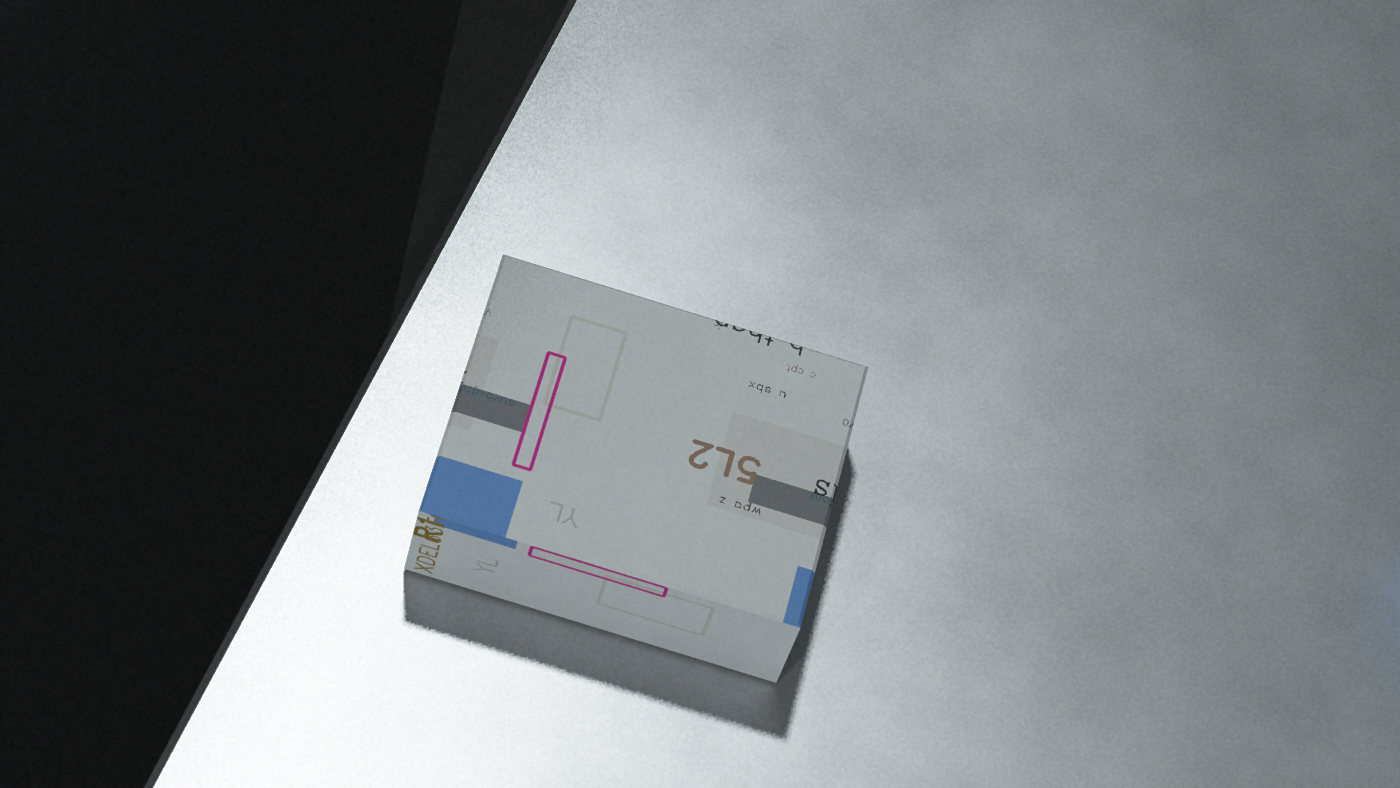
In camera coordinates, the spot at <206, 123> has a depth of 1.150 m.
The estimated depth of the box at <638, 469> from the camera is 0.837 m.
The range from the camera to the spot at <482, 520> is 0.824 m.
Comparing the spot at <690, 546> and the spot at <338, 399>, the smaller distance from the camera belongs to the spot at <690, 546>.
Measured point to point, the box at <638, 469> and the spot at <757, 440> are 0.027 m apart.
